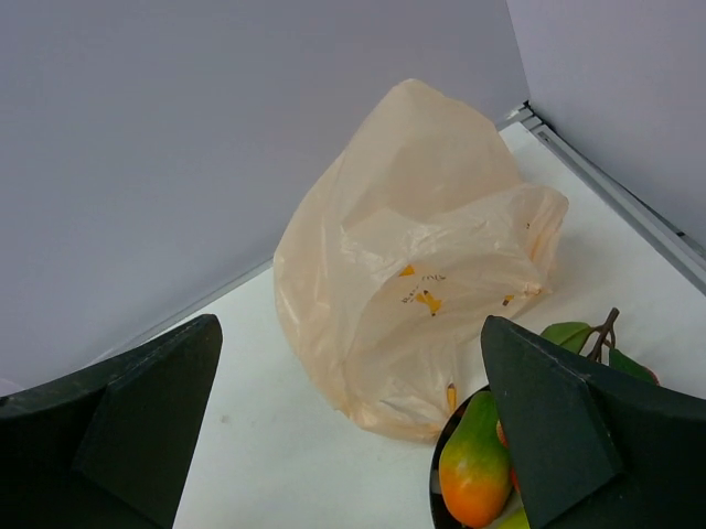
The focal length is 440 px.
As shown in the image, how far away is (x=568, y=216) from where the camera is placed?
554 mm

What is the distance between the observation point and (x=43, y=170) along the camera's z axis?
614 millimetres

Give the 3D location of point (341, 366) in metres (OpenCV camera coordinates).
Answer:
(-0.008, 0.109, 0.458)

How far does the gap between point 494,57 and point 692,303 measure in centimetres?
42.9

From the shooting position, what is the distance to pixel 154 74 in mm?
555

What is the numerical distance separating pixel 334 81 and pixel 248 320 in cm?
40.9

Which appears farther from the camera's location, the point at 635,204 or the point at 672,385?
the point at 635,204

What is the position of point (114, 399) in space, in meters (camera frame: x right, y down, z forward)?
(-0.046, 0.027, 0.084)

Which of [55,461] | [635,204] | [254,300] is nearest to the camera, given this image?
[55,461]

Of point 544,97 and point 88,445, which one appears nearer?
point 88,445

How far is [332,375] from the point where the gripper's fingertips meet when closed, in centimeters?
33.6

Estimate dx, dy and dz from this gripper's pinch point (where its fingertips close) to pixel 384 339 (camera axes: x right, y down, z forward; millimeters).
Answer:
(38, 63, 321)

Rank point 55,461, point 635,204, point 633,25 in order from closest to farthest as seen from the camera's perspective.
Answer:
point 55,461 → point 633,25 → point 635,204

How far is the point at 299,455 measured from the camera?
55.0cm

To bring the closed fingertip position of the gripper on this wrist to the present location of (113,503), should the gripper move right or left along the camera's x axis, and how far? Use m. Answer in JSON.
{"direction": "left", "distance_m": 0.046}

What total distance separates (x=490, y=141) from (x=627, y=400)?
0.459 meters

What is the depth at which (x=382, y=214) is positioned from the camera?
45.2cm

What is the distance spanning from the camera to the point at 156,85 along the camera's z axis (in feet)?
1.857

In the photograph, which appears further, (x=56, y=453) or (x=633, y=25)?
(x=633, y=25)

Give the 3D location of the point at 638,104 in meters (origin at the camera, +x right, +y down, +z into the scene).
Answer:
(0.303, -0.166, 0.450)

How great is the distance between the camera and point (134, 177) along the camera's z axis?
0.655 m

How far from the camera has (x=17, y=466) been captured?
0.198ft

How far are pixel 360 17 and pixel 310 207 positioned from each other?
265 mm

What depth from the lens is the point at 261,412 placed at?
61.9 cm

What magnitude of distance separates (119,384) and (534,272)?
435 mm

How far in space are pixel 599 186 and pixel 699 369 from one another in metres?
0.257

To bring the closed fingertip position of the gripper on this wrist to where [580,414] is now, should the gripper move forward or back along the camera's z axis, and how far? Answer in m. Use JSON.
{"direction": "back", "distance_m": 0.066}
